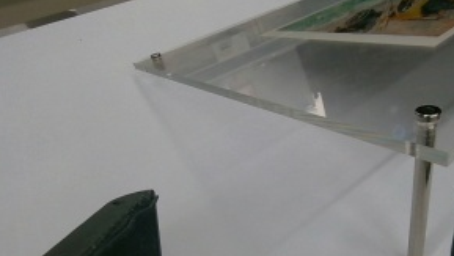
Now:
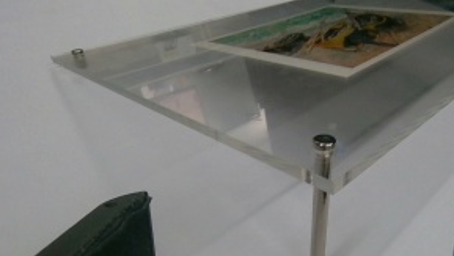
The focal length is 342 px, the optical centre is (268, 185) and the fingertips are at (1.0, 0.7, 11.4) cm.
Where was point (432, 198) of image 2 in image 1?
out of view
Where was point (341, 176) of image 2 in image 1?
[453, 148]
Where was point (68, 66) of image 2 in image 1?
[149, 70]
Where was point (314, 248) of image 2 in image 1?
[415, 227]
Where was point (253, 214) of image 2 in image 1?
[340, 198]
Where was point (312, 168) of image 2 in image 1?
[417, 141]
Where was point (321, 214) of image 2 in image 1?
[423, 189]
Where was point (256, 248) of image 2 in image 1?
[348, 232]
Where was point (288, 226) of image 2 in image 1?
[378, 208]
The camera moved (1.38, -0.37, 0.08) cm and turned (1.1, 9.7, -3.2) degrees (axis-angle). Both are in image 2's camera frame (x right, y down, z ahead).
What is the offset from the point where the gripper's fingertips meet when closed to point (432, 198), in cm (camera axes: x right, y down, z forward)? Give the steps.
Match in image 1: out of view, so can't triangulate
Depth ≈ 19.2 cm
Right of the camera = (x - centre x) · depth / focal length = (432 - 268) · 19.2 / 342 = 9.2 cm
Down from the camera = (y - centre y) · depth / focal length = (198 - 185) · 19.2 / 342 = 0.7 cm
From the fingertips = (right, down, depth) - fingertips = (9.2, 0.7, 19.2) - (1.0, 0.7, 11.4) = (8.2, 0.0, 7.8) cm
Between the fingers? no
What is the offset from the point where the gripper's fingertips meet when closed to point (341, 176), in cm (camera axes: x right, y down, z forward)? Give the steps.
Match in image 1: (453, 148)
Lens distortion: small
Without the rotation = (453, 148) rotated by (-1.1, -9.7, 3.2) degrees = (385, 165)
Parallax in x = 385 - 341 = 44 px
Pixels from centre = 385 - 268 = 117 px
Depth = (focal length · move right - pixels from centre · move ahead) / parallax = (342 · 1.38 - 117 · 0.08) / 44 = (471.96 - 9.36) / 44 = 462.6 / 44 = 10.5 cm
Right of the camera = (x - centre x) · depth / focal length = (341 - 268) · 10.5 / 342 = 2.2 cm
Down from the camera = (y - centre y) · depth / focal length = (176 - 185) · 10.5 / 342 = -0.3 cm
From the fingertips = (right, down, depth) - fingertips = (2.2, -0.3, 10.5) - (1.0, 0.7, 11.4) = (1.2, -1.0, -0.9) cm
Between the fingers? maybe
